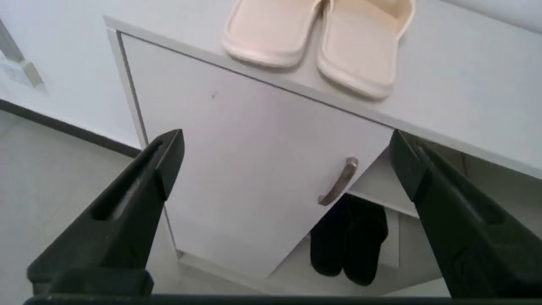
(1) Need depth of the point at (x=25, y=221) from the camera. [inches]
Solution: About 32.7in
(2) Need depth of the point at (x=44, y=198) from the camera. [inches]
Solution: About 34.2in
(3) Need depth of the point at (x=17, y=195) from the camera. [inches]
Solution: About 34.0in
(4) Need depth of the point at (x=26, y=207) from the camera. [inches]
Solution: About 33.5in
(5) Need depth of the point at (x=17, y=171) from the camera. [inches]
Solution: About 35.4in
